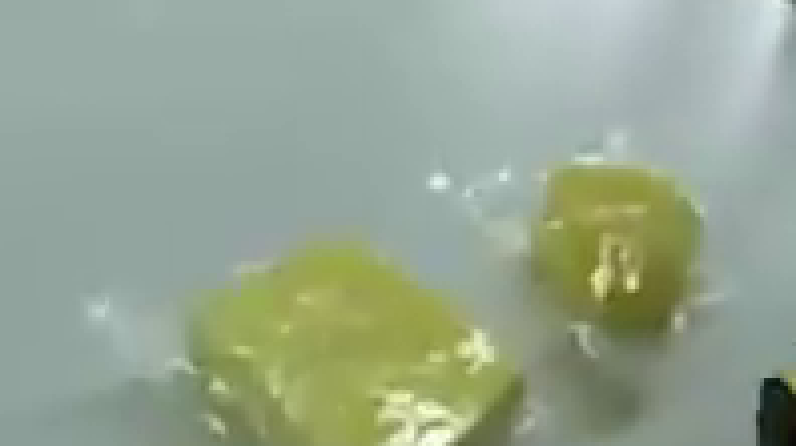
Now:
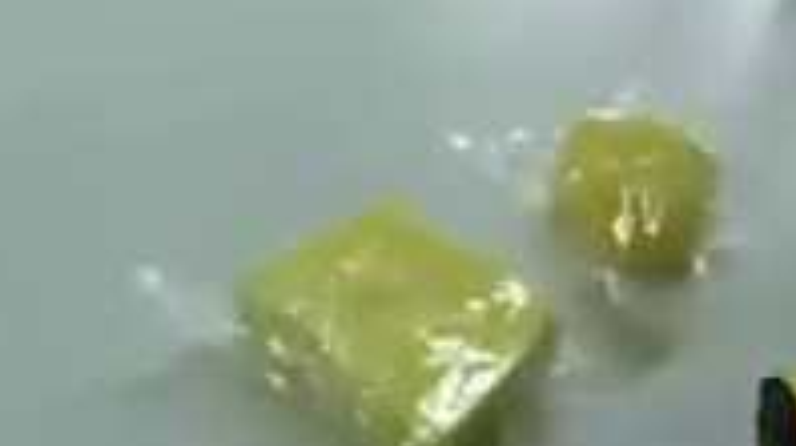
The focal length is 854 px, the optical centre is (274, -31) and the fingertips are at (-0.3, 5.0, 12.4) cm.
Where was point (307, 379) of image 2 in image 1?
[251, 427]
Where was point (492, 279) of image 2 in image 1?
[458, 329]
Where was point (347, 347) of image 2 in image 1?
[298, 394]
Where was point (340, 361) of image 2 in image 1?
[288, 409]
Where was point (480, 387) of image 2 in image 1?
out of view
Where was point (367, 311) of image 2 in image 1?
[321, 358]
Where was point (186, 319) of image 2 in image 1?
[133, 353]
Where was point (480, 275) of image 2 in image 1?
[446, 324]
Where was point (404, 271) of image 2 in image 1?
[364, 316]
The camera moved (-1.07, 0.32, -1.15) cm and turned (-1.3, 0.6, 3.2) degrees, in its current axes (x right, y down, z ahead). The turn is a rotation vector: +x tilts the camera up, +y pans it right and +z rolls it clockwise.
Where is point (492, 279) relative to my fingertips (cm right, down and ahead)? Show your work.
In image 1: (458, 329)
Lens distortion: noticeable, but triangulation still works here
Corrected for the turn = (458, 329) rotated by (1.3, -0.6, -3.2) degrees = (466, 295)
Disparity in x = 466 − 492 = -26 px
Pixels from centre = 466 − 274 = 192 px
Depth = (focal length × move right − pixels from centre × move ahead) / disparity = (854 × (-1.07) − 192 × (-1.15)) / (-26) = (-913.78 − (-220.8)) / (-26) = -692.98 / (-26) = 26.7 cm
Right of the camera ≈ 7.3 cm
Down from the camera ≈ 10.4 cm
Offset = (right, down, depth) − fingertips = (7.3, 10.4, 26.7) − (-0.3, 5.0, 12.4) = (7.6, 5.4, 14.3) cm
Between the fingers? no
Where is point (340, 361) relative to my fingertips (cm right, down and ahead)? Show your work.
In image 1: (288, 409)
Lens distortion: noticeable, but triangulation still works here
Corrected for the turn = (288, 409) rotated by (1.3, -0.6, -3.2) degrees = (303, 383)
Disparity in x = 303 − 340 = -37 px
Pixels from centre = 303 − 274 = 29 px
Depth = (focal length × move right − pixels from centre × move ahead) / disparity = (854 × (-1.07) − 29 × (-1.15)) / (-37) = (-913.78 − (-33.35)) / (-37) = -880.43 / (-37) = 23.8 cm
Right of the camera ≈ 2.0 cm
Down from the camera ≈ 11.8 cm
Offset = (right, down, depth) − fingertips = (2.0, 11.8, 23.8) − (-0.3, 5.0, 12.4) = (2.3, 6.8, 11.4) cm
Between the fingers? no
